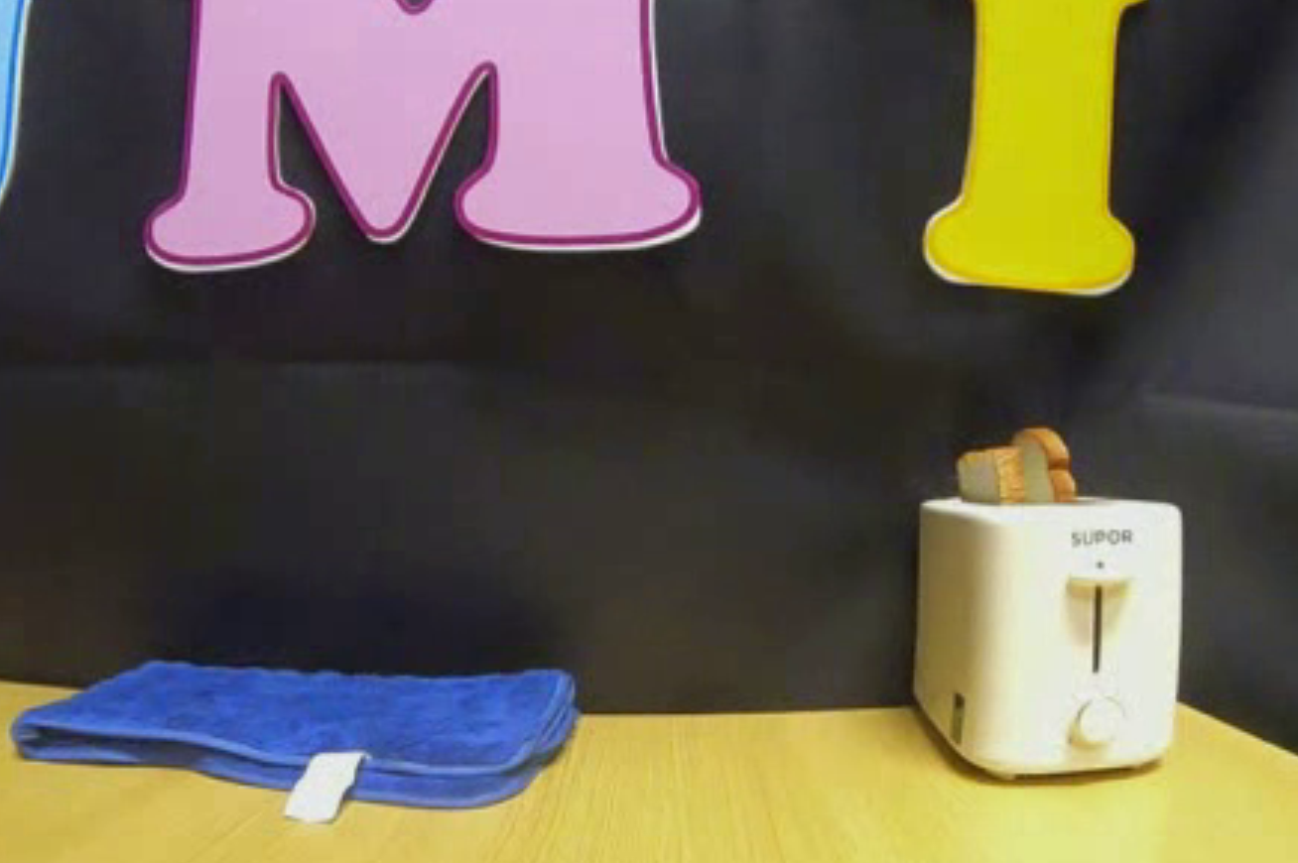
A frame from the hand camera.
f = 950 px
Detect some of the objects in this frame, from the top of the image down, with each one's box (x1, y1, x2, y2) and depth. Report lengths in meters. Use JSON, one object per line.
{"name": "white toaster", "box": [914, 497, 1182, 777], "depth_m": 0.457}
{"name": "blue towel", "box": [12, 661, 575, 806], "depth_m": 0.542}

